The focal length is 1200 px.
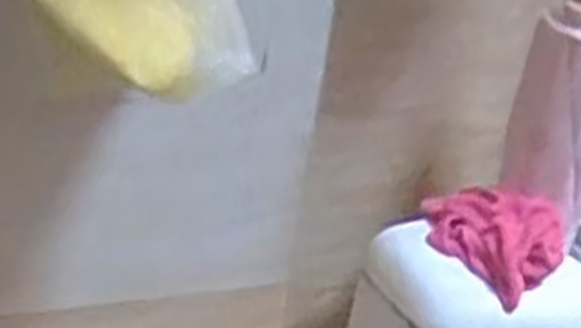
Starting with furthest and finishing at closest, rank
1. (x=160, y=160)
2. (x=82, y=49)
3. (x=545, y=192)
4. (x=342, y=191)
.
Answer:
(x=342, y=191), (x=545, y=192), (x=160, y=160), (x=82, y=49)

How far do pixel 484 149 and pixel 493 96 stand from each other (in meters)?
0.05

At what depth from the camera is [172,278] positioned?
21.88 inches

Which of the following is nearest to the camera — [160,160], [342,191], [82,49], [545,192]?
[82,49]

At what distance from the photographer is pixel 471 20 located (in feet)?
3.50

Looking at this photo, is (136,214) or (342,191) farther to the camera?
(342,191)

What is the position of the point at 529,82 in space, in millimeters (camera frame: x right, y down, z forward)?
(185, -63, 945)

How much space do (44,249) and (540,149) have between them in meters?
0.51

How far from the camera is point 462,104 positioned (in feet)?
3.49

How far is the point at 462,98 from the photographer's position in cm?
105.7

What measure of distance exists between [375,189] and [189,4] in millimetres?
628

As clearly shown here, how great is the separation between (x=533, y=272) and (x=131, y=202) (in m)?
0.48

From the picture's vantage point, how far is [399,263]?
0.96m

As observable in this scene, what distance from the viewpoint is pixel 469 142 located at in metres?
1.07

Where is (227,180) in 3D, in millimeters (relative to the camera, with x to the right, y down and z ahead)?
(-28, 7, 530)

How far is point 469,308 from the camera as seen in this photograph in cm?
92.5

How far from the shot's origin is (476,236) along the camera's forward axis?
0.95 m

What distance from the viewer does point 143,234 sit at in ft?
1.74

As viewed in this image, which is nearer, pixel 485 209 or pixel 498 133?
pixel 485 209

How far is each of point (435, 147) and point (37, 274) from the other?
1.949 feet

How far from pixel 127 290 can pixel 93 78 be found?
0.435 feet

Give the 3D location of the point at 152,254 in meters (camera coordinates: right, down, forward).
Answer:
(-0.062, 0.041, 0.542)

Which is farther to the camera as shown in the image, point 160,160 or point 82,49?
point 160,160
